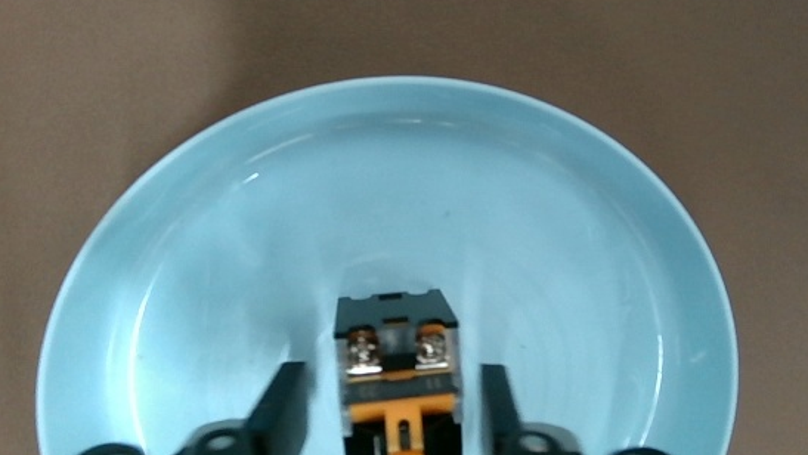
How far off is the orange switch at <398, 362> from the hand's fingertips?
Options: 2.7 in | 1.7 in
1.7 in
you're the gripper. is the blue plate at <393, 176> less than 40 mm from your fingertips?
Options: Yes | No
No
